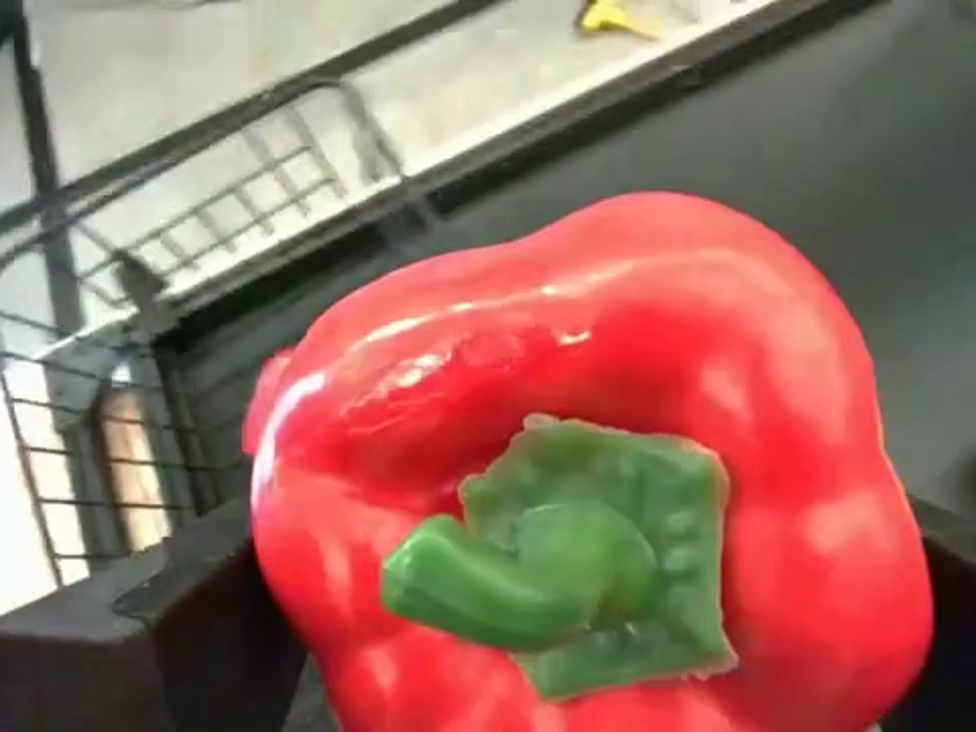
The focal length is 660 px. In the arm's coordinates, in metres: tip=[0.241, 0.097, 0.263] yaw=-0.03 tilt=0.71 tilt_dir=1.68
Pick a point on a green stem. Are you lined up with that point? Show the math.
Green stem: at (554, 550)
Going straight down, the gripper lands at: (568, 489)
Error right in the image ≈ -0.001 m
Error up in the image ≈ -0.013 m
Image right, in the arm's axes = (cos(yaw), sin(yaw)) = (cos(-0.03), sin(-0.03)) = (1.000, -0.030)
Image up, in the arm's axes = (-sin(yaw), cos(yaw)) = (0.030, 1.000)
Move = error right × image right + error up × image up = -0.001 × (1.000, -0.030) + (-0.013) × (0.030, 1.000) = (-0.001, -0.013) m
Goal = tip + move = (0.241, 0.097) + (-0.001, -0.013) = (0.240, 0.084) m
Distance to move = √((-0.001)² + (-0.013)²) = 0.013 m
Lined up (within 0.02 m)? 0.013 < 0.02, so yes
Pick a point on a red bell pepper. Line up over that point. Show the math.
Red bell pepper: at (625, 387)
Going straight down, the gripper lands at: (568, 489)
Error right in the image ≈ 0.007 m
Error up in the image ≈ 0.003 m
Image right, in the arm's axes = (cos(yaw), sin(yaw)) = (cos(-0.03), sin(-0.03)) = (1.000, -0.030)
Image up, in the arm's axes = (-sin(yaw), cos(yaw)) = (0.030, 1.000)
Move = error right × image right + error up × image up = 0.007 × (1.000, -0.030) + 0.003 × (0.030, 1.000) = (0.007, 0.003) m
Goal = tip + move = (0.241, 0.097) + (0.007, 0.003) = (0.248, 0.100) m
Distance to move = √(0.007² + 0.003²) = 0.008 m
Lined up already (within 0.02 m)? 0.008 < 0.02, so yes
